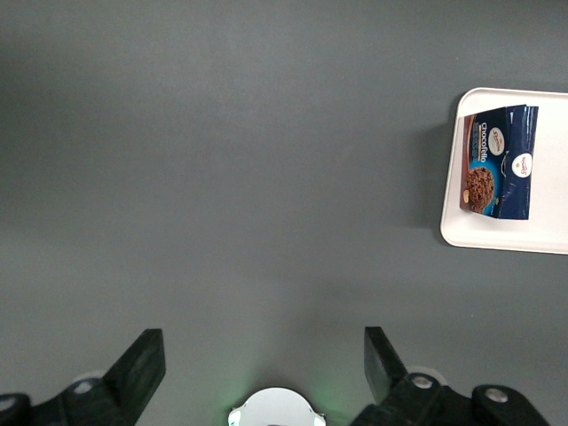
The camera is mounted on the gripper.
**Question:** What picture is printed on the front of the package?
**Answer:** The front of the package shows a picture of a round brown cookie.

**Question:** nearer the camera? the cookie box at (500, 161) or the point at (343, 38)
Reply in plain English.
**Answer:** The cookie box at (500, 161) is closest.

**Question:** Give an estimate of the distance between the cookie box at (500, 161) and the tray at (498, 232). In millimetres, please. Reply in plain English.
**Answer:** Looks like 184 millimetres.

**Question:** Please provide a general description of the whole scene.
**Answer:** The photograph shows a plain grey surface viewed from above, with a packaged item resting on a pale tray at the right edge. Two black gripper fingers enter from the lower left and lower right corners, and a rounded white part is visible between them at the bottom.

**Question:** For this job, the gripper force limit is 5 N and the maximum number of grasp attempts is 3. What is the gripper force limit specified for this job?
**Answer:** The gripper force limit is 5 N.

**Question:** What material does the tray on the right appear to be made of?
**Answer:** Apparently smooth plastic

